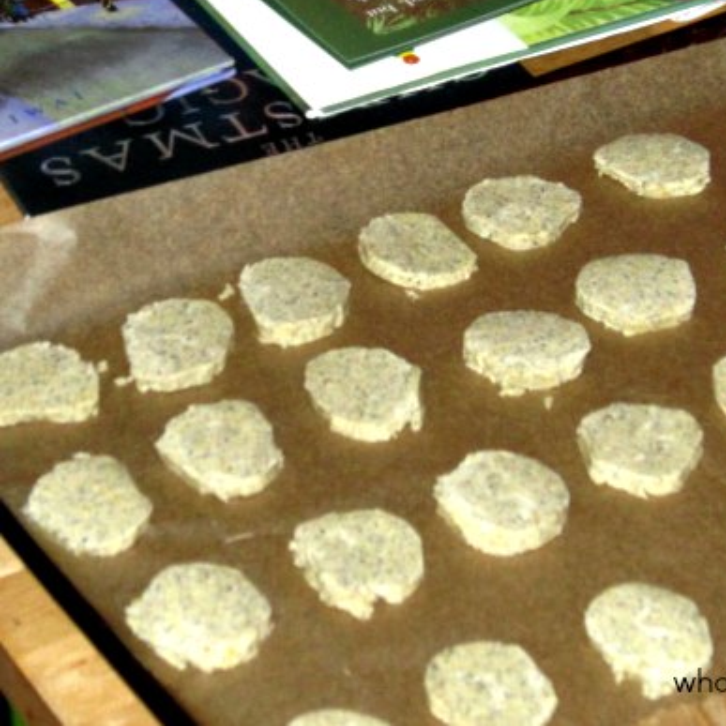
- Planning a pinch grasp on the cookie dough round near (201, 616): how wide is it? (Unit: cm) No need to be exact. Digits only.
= 4
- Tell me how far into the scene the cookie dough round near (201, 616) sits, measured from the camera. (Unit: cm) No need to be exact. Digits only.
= 66
